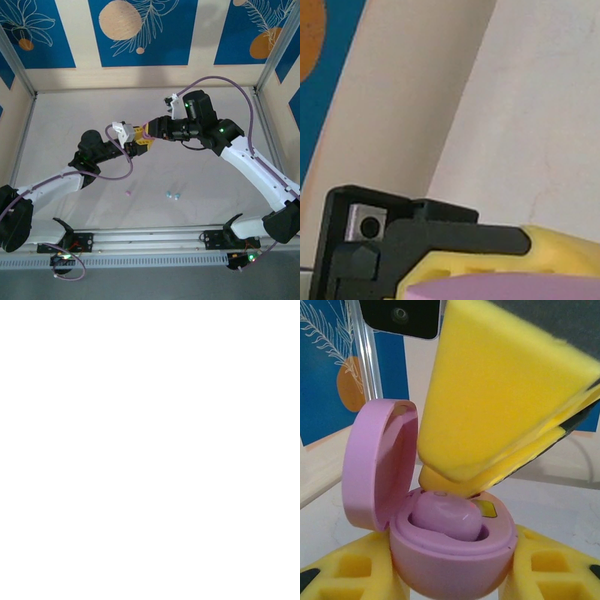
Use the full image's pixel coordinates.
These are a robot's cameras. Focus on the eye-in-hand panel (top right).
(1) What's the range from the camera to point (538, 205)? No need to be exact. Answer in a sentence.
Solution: Point (538, 205) sits about 56cm away.
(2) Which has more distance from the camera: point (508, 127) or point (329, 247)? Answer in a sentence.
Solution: It would be point (508, 127).
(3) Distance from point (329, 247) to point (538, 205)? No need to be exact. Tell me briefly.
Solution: Around 41cm.
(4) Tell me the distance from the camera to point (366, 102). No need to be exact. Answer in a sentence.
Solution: Its depth is about 73cm.
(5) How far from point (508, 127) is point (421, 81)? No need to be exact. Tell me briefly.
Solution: Around 17cm.
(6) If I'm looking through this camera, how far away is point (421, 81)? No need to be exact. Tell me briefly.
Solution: Estimated at 76cm.
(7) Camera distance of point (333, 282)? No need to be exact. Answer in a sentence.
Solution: I'd estimate 15cm.
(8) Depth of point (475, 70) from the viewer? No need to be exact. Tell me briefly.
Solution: 72cm, roughly.
